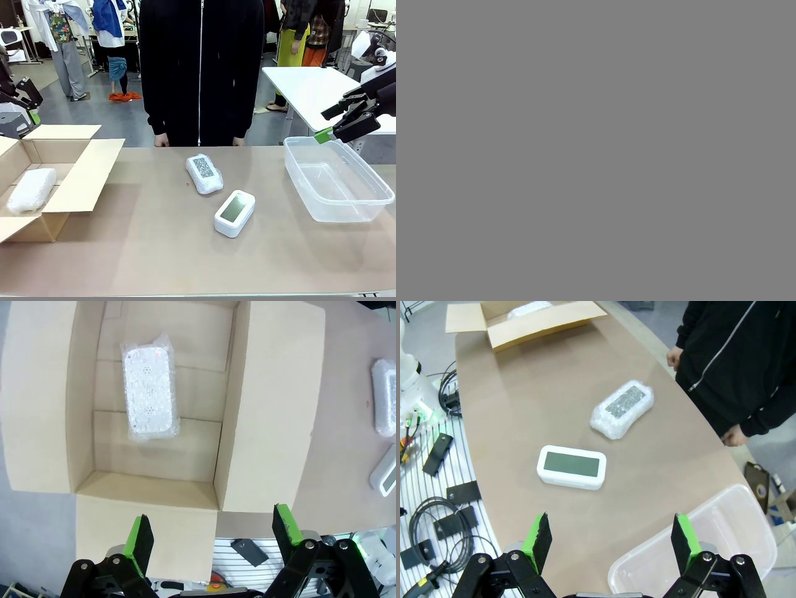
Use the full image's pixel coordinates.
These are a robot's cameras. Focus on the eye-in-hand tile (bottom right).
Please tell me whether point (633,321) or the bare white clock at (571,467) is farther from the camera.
Point (633,321) sits farther back.
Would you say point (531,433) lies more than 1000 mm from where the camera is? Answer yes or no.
No
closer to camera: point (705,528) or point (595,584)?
Point (595,584), I think.
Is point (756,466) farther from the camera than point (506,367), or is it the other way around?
Point (756,466) is farther.
